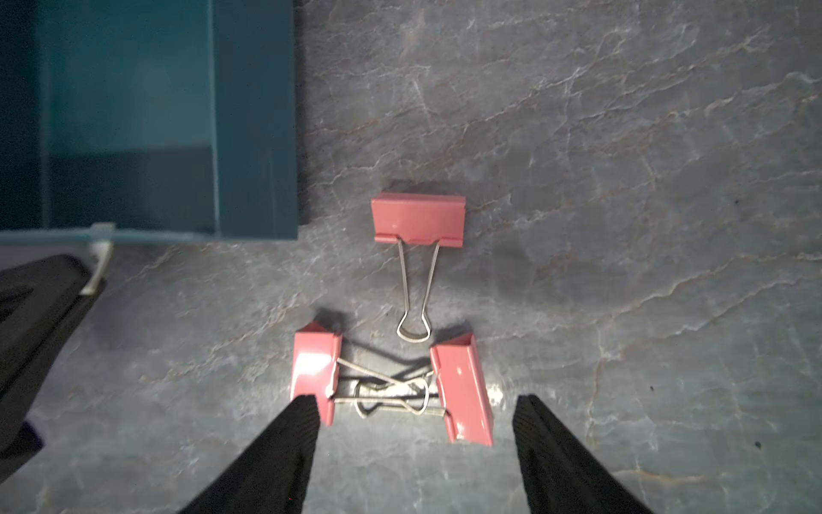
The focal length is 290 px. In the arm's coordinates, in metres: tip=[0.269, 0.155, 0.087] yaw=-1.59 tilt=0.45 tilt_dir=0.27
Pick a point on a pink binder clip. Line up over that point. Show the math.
Pink binder clip: pixel (412, 218)
Spot straight below the gripper: (432, 340)
Error right in the picture ≈ -0.011 m
Error up in the picture ≈ 0.065 m
Picture right, in the arm's axes = (cos(yaw), sin(yaw)) = (cos(-1.59), sin(-1.59)) = (-0.019, -1.000)
Picture up, in the arm's axes = (-sin(yaw), cos(yaw)) = (1.000, -0.019)
Move = error right * picture right + error up * picture up = -0.011 * (-0.019, -1.000) + 0.065 * (1.000, -0.019) = (0.065, 0.010) m
Goal = tip + move = (0.269, 0.155) + (0.065, 0.010) = (0.334, 0.165) m
Distance to move = sqrt(0.065^2 + 0.010^2) = 0.066 m
Already lined up (within 0.02 m)? 0.066 >= 0.02, so no
